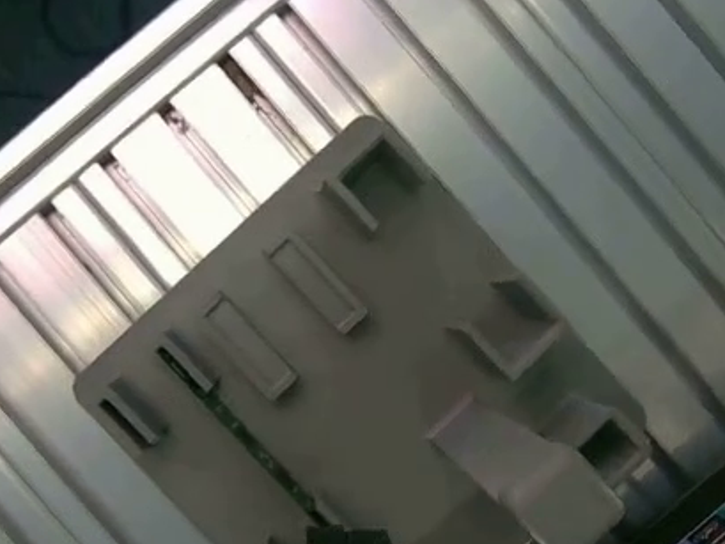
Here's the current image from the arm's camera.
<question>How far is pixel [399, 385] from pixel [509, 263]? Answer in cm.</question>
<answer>8.3 cm</answer>
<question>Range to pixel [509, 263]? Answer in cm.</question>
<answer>36.4 cm</answer>
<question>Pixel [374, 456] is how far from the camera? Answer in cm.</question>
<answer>35.4 cm</answer>
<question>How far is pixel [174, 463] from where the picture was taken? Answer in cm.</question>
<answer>34.3 cm</answer>
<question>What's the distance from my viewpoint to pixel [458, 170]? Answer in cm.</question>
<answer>36.9 cm</answer>
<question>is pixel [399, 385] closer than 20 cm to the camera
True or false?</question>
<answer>false</answer>
